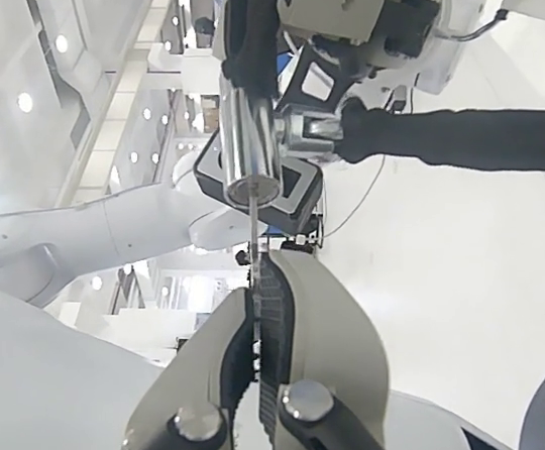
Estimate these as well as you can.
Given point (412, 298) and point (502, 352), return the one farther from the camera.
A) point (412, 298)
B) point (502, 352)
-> A
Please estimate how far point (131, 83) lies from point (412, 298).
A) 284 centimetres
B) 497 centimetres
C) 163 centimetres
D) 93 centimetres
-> B
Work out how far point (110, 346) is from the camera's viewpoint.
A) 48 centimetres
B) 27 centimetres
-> A
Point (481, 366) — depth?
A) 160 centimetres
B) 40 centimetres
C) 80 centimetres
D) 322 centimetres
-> A
